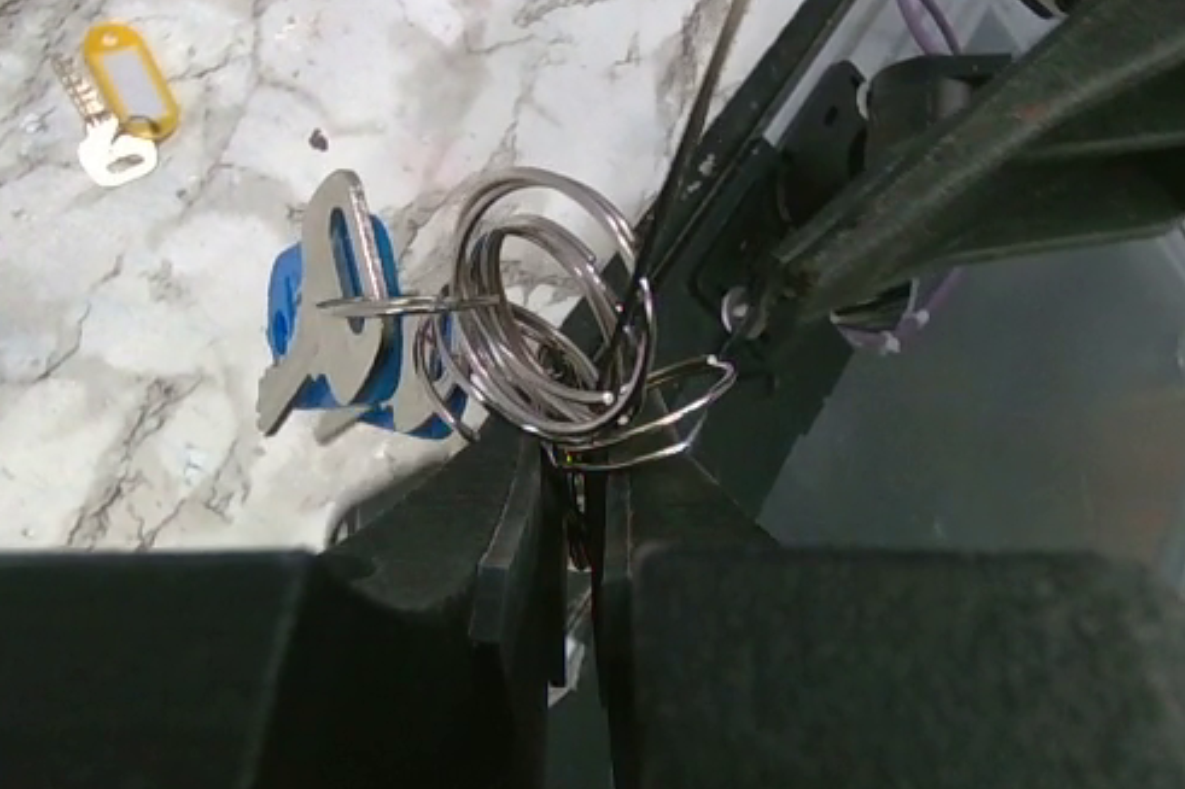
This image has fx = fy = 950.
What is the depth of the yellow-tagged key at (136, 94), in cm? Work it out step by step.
Actual size ≈ 5.1 cm
Edges: (102, 25), (160, 142)
Size in the image = √((160 − 102)² + (142 − 25)²) = 131 px
Depth = focal length × actual size ÷ size in the image = 950 × 5.1 ÷ 131 = 37.0 cm
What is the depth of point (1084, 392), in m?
0.69
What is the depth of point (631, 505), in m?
0.09
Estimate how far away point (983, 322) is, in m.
0.64
